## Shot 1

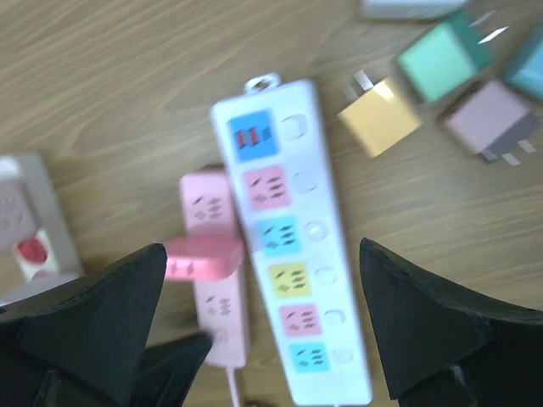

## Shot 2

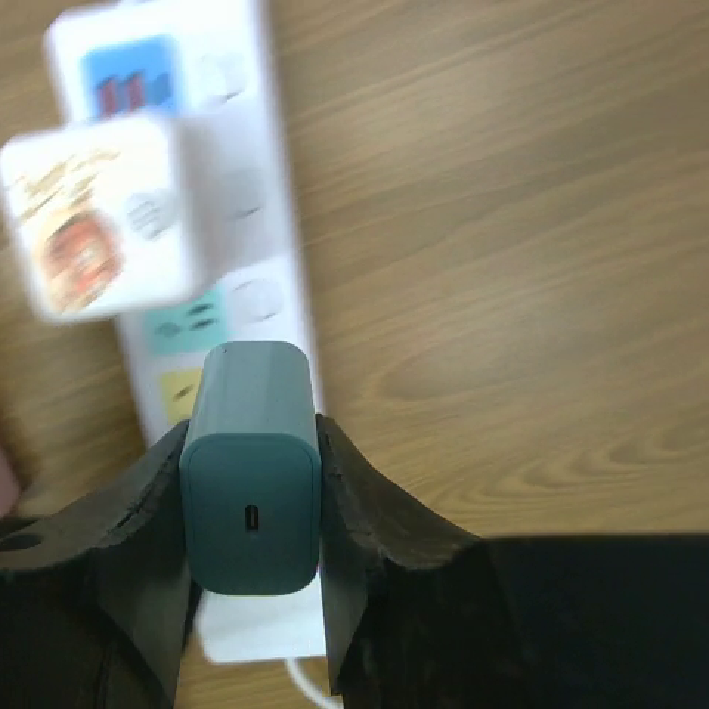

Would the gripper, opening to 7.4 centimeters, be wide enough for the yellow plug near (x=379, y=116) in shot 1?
Yes.
